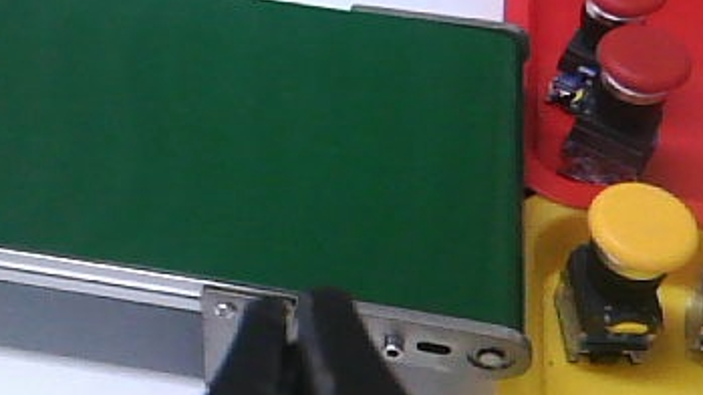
**Determine whether the yellow button at (641, 226) is narrower than 7 centimeters. Reply YES or NO.**
YES

**Give me the range from the camera to the yellow button at (641, 226).**
35.3 centimeters

